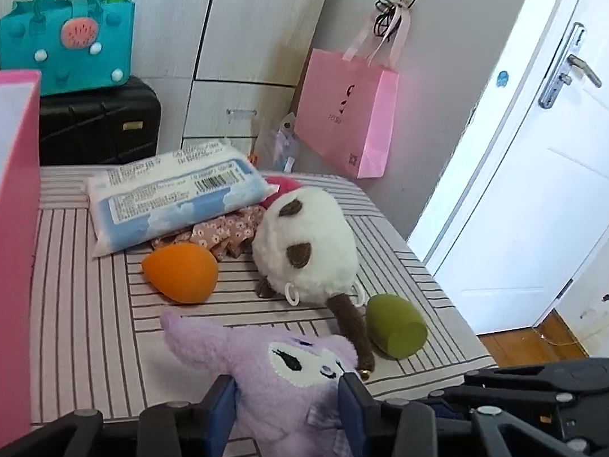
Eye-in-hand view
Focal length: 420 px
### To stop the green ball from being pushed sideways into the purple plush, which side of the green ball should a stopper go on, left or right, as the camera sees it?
left

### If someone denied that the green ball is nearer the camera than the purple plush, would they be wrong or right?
right

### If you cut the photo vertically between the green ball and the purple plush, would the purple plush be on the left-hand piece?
yes

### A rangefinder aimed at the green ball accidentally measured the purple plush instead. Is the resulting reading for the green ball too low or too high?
too low

